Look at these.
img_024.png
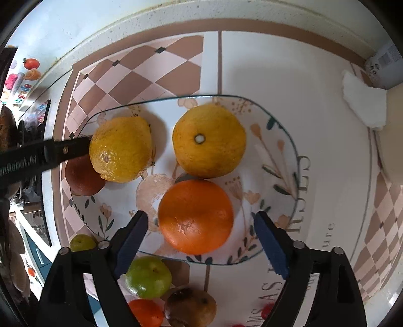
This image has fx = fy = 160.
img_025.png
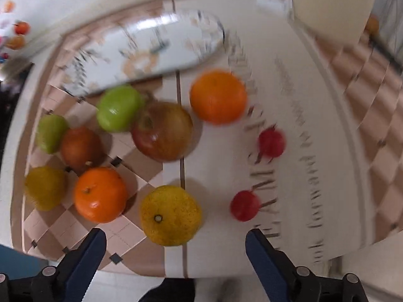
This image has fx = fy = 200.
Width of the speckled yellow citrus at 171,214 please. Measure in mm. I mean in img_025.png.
53 mm

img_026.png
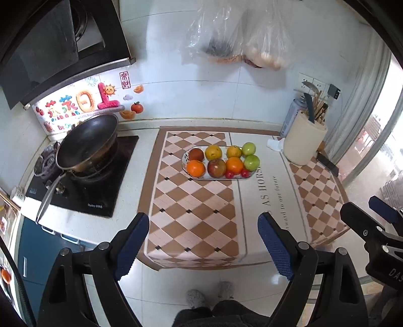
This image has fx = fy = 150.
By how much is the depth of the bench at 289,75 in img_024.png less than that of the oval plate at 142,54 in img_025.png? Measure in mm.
126 mm

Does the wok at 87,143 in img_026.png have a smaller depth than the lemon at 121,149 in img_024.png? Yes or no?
no

